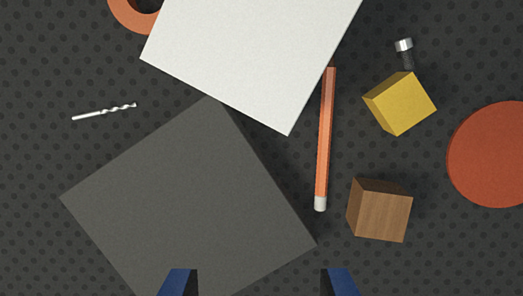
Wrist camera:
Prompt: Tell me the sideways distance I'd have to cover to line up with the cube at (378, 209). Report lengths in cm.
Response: Close to 9.0 centimeters to the right.

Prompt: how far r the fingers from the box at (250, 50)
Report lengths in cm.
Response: 13.0 centimeters away.

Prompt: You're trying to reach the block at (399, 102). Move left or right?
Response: It's right for the block at (399, 102).

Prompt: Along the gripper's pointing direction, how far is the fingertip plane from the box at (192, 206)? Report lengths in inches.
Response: The box at (192, 206): 6.1 inches.

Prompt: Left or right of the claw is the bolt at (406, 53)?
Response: Hmm, right.

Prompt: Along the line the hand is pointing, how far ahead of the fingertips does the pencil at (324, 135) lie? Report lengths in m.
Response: 0.169 meters in the pointing direction.

